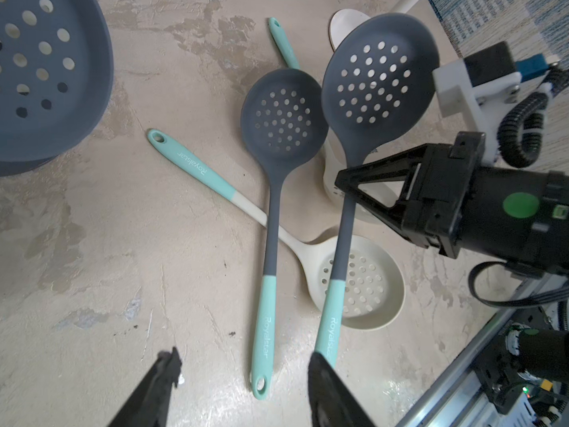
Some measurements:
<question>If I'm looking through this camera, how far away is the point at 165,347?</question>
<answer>Maybe 9.3 in.</answer>
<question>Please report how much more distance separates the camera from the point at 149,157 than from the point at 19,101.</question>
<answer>5.9 in farther.</answer>
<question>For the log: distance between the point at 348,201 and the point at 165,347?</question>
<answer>The distance is about 8.5 in.</answer>
